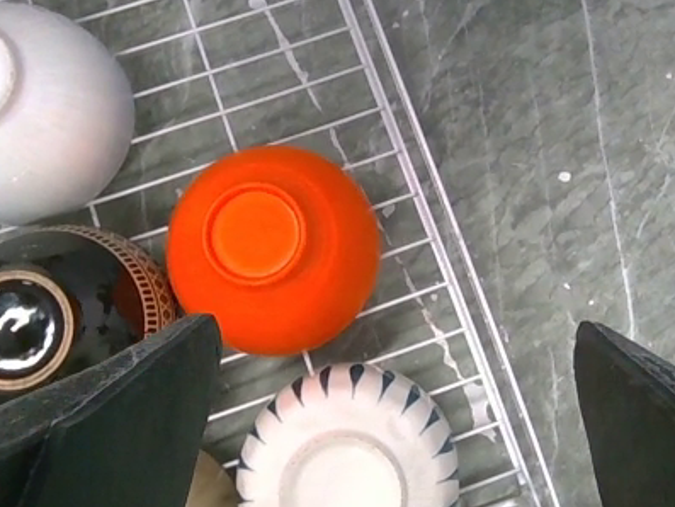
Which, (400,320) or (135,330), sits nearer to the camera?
(135,330)

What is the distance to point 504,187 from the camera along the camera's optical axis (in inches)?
16.04

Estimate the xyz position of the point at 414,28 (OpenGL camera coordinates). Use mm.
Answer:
(50, 145, -426)

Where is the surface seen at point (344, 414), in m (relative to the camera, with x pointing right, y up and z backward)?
(0.004, -0.073, -0.306)

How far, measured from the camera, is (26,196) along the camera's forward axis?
0.343 meters

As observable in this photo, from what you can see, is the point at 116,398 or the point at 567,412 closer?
the point at 116,398

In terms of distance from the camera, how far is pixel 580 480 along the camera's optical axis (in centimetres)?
38.0

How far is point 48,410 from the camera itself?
98 millimetres

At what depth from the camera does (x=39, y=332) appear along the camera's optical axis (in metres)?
0.306

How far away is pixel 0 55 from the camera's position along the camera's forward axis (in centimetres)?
31.9

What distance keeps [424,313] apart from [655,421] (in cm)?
29.9

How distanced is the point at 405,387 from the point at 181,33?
0.883ft

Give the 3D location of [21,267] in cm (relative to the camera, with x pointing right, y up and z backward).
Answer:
(-14.1, -0.7, -31.1)

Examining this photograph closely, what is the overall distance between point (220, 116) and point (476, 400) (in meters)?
0.236

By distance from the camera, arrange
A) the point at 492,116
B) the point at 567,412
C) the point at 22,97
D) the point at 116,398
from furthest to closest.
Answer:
the point at 492,116, the point at 567,412, the point at 22,97, the point at 116,398

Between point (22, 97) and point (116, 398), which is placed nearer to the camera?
point (116, 398)

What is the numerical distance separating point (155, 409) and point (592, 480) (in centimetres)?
33.4

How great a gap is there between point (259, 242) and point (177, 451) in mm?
183

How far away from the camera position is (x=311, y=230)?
0.314m

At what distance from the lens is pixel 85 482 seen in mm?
98

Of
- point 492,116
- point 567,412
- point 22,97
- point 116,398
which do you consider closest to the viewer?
point 116,398

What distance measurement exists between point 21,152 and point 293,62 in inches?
6.82

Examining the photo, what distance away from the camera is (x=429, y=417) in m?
0.313
